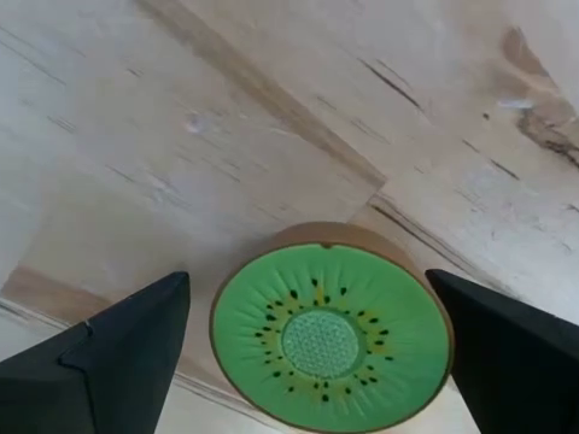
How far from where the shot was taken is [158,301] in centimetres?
8.3

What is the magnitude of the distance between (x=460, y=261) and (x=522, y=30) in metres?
0.06

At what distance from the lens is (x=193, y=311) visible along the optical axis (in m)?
0.11

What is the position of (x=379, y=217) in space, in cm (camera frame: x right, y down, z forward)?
(2.4, 0.0, 10.8)

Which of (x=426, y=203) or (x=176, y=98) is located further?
(x=426, y=203)

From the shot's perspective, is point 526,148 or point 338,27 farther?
point 526,148

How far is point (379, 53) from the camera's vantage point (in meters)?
0.09

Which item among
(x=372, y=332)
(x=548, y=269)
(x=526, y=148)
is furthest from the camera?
(x=548, y=269)

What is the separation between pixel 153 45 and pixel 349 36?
0.04 metres

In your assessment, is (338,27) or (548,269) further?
(548,269)

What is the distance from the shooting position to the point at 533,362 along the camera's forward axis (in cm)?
6.9

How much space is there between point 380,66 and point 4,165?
8.9 cm

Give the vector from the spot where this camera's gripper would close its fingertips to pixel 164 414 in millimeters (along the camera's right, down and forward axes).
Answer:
(-49, 48, 21)

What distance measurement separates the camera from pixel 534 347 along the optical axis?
0.07 metres

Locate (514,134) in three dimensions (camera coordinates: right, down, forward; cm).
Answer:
(5.8, -2.1, 10.3)

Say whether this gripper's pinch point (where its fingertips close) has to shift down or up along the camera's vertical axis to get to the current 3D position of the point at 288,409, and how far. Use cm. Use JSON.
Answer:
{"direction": "down", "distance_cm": 2.5}

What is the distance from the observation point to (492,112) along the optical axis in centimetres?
9.9

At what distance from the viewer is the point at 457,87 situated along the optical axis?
9.5 centimetres

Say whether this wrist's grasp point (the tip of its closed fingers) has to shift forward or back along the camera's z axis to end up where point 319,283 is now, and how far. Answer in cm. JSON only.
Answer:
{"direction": "back", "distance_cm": 2.9}

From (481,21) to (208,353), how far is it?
0.12 metres

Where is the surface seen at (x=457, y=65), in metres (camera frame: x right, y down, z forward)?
(0.039, -0.035, 0.093)

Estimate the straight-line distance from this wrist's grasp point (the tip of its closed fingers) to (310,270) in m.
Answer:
0.03

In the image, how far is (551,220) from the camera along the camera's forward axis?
4.63 inches

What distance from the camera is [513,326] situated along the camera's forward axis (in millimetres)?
74

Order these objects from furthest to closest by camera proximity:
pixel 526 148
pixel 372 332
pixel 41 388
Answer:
pixel 526 148, pixel 372 332, pixel 41 388

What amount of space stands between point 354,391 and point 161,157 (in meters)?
0.07
